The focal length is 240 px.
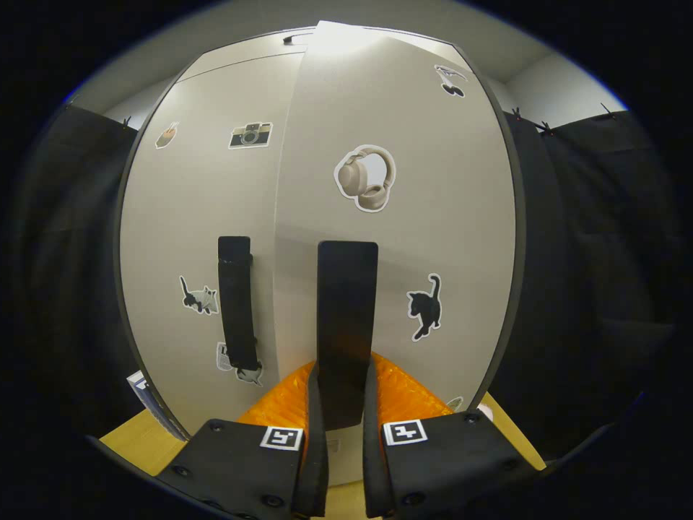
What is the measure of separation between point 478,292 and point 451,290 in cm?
3.5

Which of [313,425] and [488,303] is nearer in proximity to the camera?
[313,425]

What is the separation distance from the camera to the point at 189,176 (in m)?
0.187

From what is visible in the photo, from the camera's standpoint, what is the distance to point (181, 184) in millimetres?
186

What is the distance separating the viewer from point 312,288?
0.470ft

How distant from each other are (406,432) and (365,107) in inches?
8.90

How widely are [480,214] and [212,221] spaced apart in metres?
0.251

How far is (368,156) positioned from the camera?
0.494 ft

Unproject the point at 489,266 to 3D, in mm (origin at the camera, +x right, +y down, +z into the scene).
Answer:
(133, 6, 185)

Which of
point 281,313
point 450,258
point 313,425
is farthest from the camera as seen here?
point 450,258

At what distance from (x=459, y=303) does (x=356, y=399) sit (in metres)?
0.122

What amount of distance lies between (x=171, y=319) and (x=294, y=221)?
20.0 cm

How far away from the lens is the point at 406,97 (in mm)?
153

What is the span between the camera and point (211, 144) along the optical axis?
0.612 ft

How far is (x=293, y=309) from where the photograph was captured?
0.140m

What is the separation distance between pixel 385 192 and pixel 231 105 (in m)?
0.223

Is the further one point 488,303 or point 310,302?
point 488,303

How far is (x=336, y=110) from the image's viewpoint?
14.1 centimetres

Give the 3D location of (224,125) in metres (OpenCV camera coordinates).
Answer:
(-0.132, -0.171, 0.188)

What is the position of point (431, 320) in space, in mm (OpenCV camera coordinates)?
(69, 55, 173)

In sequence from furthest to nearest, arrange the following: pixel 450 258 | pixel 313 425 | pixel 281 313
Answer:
pixel 450 258 > pixel 281 313 > pixel 313 425

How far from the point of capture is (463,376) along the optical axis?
0.191 m

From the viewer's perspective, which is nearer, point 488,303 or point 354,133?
point 354,133
